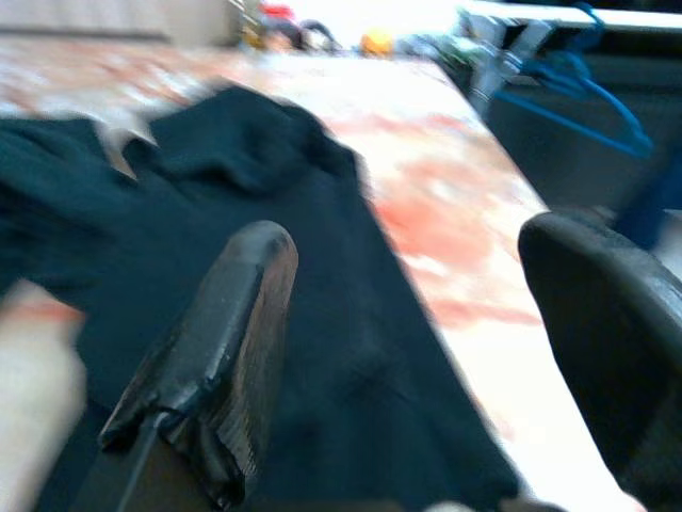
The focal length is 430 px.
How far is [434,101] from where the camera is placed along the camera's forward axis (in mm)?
599

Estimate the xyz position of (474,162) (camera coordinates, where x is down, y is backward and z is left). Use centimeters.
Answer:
(-8.8, -43.2, -13.4)

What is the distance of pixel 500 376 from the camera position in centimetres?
21.1

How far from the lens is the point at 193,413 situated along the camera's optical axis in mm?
54

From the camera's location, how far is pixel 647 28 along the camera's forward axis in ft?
2.427

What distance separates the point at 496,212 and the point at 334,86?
365 millimetres

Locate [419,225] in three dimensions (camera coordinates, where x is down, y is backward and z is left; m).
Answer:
(-0.018, -0.323, -0.058)

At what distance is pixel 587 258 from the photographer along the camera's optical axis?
0.075 metres

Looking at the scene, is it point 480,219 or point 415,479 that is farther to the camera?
point 480,219

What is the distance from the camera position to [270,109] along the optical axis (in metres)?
0.327

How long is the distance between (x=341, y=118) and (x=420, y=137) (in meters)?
0.097

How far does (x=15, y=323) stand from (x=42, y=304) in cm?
1.5

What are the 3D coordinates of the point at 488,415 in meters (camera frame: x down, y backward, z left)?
(0.075, -0.192, -0.066)

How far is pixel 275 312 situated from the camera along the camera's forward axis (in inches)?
3.17

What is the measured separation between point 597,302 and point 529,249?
26 millimetres

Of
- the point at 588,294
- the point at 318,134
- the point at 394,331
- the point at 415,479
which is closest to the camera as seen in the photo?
the point at 588,294

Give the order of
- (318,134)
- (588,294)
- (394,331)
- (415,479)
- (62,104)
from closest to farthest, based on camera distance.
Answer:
(588,294), (415,479), (394,331), (318,134), (62,104)

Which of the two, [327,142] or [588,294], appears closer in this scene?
[588,294]

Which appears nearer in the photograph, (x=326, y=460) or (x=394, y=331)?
(x=326, y=460)

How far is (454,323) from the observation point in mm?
239

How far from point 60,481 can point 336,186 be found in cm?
24.1

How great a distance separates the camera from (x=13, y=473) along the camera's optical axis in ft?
0.521

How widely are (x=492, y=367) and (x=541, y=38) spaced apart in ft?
2.602
